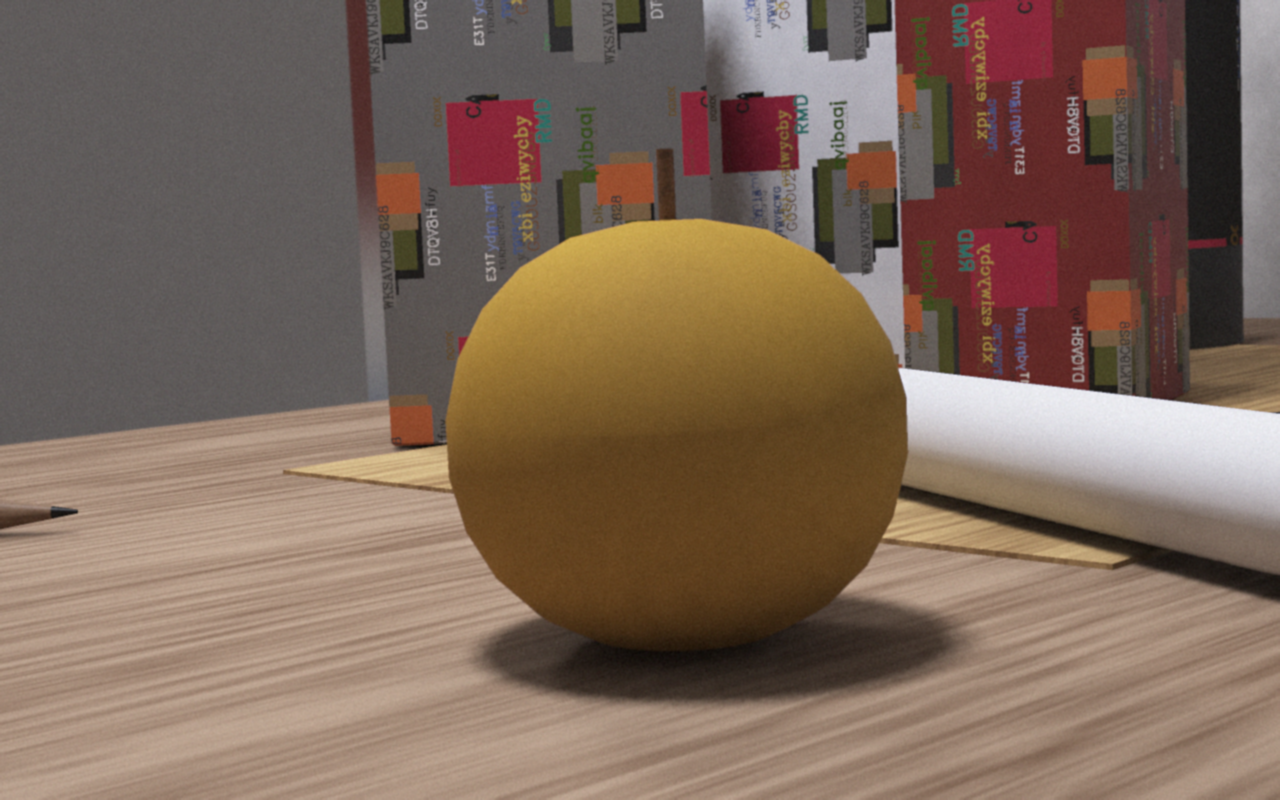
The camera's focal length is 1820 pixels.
Input: Tell me the distance from the viewpoint to the point at (879, 698). Give it in cm.
Output: 23.0cm
Input: Compared with the point at (68, 199), is the point at (1102, 557) closer to the camera?
Output: Yes
Input: Which of these is closer to the viewer: the point at (260, 241) or the point at (947, 470)?
Output: The point at (947, 470)
Input: distance from the point at (953, 380) to the point at (1102, 557)? Give it in cm.
Output: 6.9cm
Input: Determine whether the point at (942, 399) is located at a distance greater than 20cm from the camera.
Output: Yes
